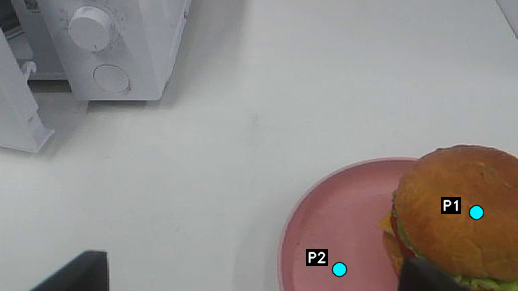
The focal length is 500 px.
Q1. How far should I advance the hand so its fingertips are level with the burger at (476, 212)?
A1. 17.0 centimeters

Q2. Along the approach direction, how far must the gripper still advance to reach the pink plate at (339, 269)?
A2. 23.4 centimeters

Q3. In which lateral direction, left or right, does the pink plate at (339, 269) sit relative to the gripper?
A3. Right

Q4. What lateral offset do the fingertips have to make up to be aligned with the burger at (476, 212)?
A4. Right 13.4 centimeters

